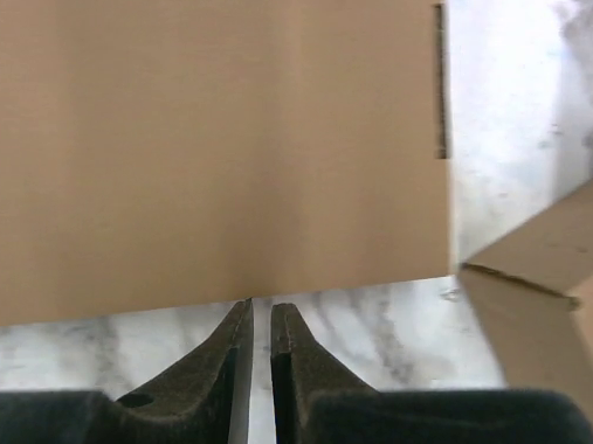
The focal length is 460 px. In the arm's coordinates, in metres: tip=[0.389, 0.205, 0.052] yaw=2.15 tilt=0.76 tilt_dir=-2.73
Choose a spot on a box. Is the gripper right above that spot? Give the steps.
Box: at (560, 292)
Spot straight below the gripper: (260, 304)
Gap right in the picture ≈ 0.089 m
Gap up in the picture ≈ 0.008 m
Picture right, in the arm's axes = (cos(yaw), sin(yaw)) = (cos(2.15), sin(2.15)) = (-0.547, 0.837)
Picture up, in the arm's axes = (-sin(yaw), cos(yaw)) = (-0.837, -0.547)
Move = gap right × picture right + gap up × picture up = 0.089 × (-0.547, 0.837) + 0.008 × (-0.837, -0.547) = (-0.055, 0.070) m
New position = tip + move = (0.389, 0.205) + (-0.055, 0.070) = (0.334, 0.275) m
Distance to move = √((-0.055)² + 0.070²) = 0.089 m
Lined up (within 0.02 m)? 0.089 ≥ 0.02, so no
